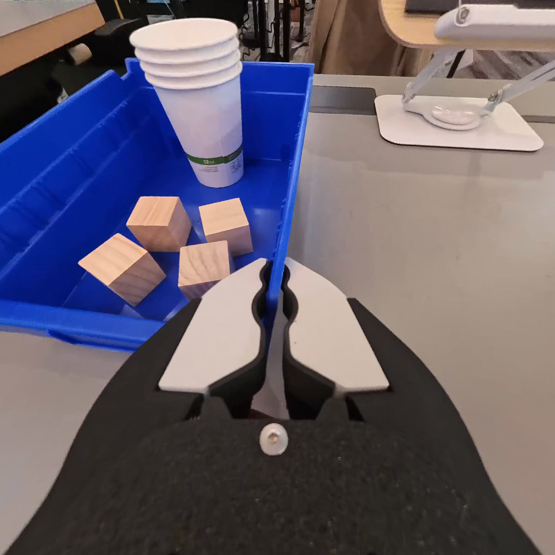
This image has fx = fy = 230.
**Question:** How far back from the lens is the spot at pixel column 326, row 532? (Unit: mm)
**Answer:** 38mm

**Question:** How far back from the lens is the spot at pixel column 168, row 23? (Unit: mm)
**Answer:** 207mm

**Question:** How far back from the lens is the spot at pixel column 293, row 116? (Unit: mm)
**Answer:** 276mm

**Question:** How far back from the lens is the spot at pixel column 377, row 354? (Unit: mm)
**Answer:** 72mm

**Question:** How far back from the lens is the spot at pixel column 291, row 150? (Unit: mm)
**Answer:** 306mm

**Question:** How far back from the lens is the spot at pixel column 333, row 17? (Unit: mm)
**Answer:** 1119mm

